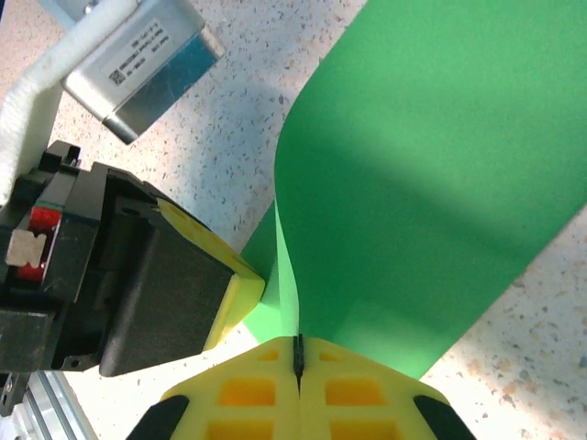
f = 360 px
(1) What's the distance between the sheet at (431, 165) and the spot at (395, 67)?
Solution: Roughly 44mm.
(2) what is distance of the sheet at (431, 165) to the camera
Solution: Roughly 131mm.
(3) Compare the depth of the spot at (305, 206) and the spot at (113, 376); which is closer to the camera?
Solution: The spot at (113, 376).
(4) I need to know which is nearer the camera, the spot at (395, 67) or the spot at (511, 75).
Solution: The spot at (511, 75).
